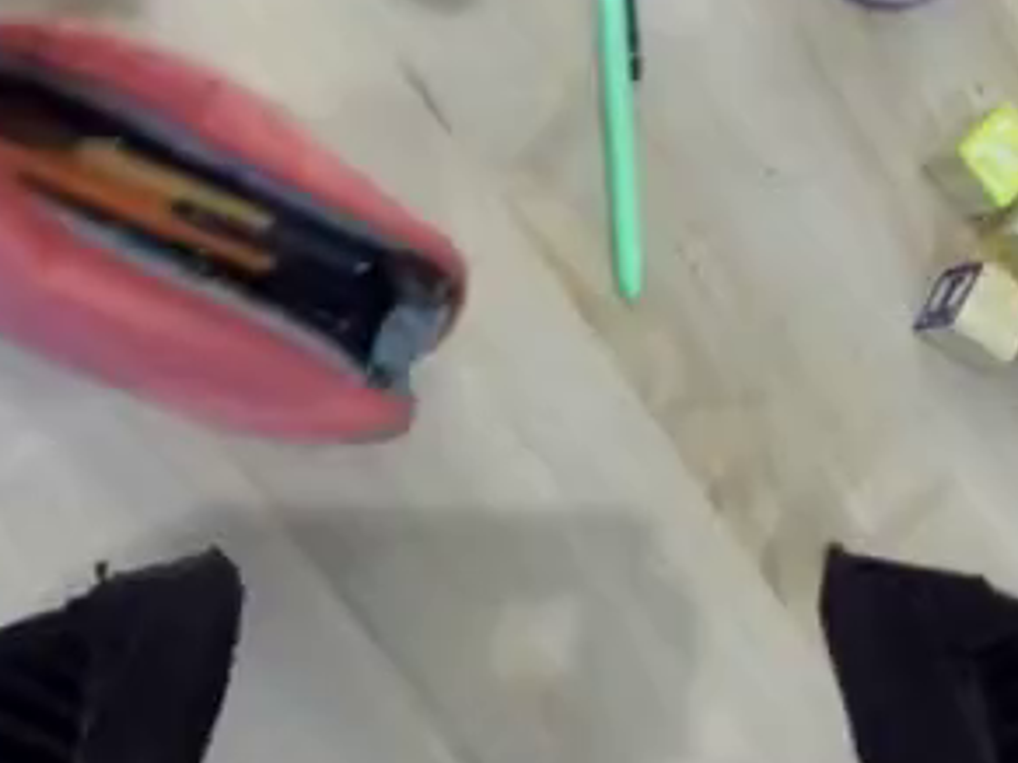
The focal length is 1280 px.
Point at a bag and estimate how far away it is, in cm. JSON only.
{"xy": [54, 218], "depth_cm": 36.3}
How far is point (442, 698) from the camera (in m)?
0.48
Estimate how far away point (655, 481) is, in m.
0.49
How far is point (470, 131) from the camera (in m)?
0.47
